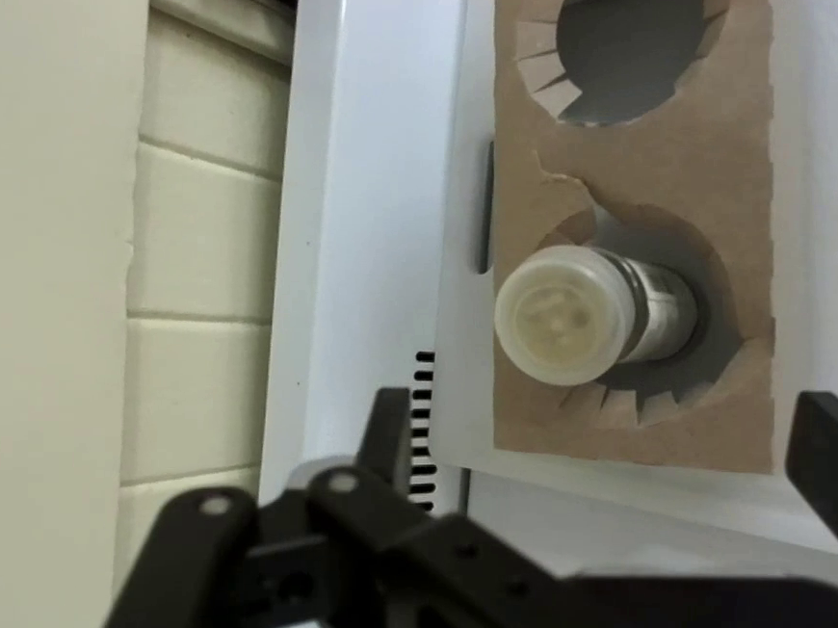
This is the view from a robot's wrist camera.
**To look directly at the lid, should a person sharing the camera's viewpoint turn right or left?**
Right

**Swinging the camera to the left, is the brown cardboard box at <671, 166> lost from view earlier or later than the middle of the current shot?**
Earlier

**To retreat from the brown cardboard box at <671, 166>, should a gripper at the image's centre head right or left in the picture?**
Left

